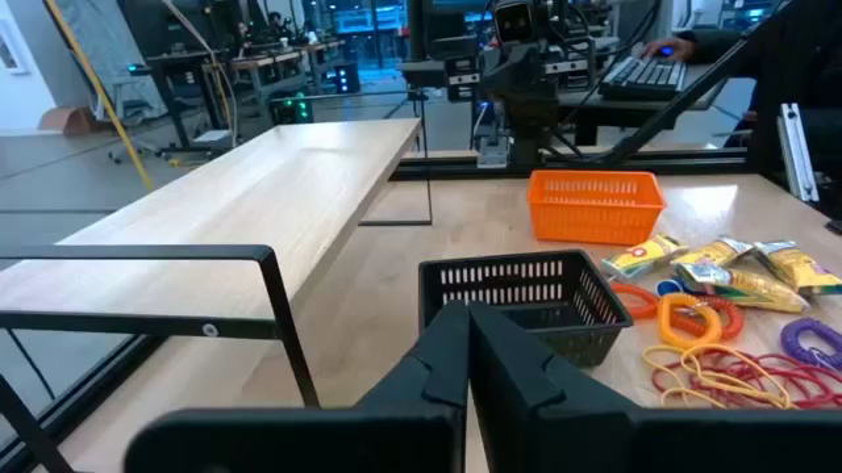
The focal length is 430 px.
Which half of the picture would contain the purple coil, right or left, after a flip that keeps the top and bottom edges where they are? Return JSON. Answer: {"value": "left"}
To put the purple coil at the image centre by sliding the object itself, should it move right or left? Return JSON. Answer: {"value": "left"}
